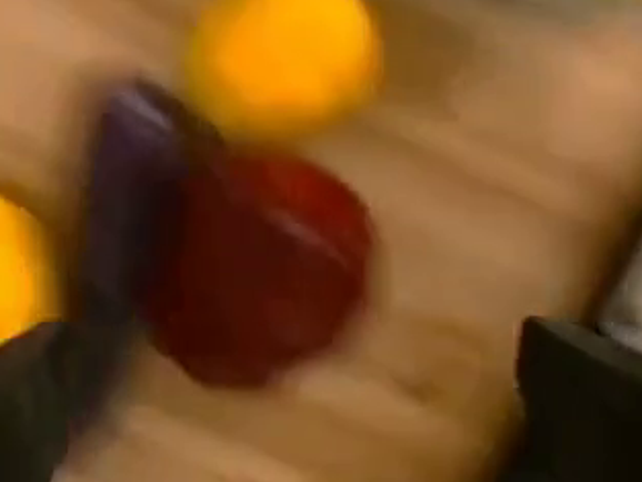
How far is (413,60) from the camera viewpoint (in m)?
0.26

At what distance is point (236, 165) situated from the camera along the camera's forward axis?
0.22 metres

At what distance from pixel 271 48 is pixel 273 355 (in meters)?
0.10

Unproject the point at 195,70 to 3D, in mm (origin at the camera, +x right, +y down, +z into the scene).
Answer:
(-43, -58, 221)

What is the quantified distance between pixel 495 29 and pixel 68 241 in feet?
0.59

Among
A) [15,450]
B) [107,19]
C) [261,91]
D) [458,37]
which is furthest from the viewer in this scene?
[458,37]

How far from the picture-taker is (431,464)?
0.30 m

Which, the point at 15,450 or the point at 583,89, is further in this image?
the point at 583,89

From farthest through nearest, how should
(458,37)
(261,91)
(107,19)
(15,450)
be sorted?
(458,37) → (107,19) → (261,91) → (15,450)

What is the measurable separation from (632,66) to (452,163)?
80 mm

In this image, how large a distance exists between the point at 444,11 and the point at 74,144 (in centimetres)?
15.0

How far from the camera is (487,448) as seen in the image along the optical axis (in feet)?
1.00

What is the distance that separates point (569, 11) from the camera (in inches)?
10.44

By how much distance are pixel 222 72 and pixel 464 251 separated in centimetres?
12.7

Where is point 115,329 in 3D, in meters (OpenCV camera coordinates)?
(-0.075, 0.032, 0.237)

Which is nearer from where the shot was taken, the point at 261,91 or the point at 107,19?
the point at 261,91

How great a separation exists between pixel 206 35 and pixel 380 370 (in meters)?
0.15

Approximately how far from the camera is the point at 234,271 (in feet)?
0.71

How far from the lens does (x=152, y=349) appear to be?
0.889 ft

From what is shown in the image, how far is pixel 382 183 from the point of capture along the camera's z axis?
270mm

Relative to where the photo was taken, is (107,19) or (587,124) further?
(587,124)

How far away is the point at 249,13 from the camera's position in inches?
8.53

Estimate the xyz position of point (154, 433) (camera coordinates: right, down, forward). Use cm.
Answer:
(-7.1, 8.2, 27.9)
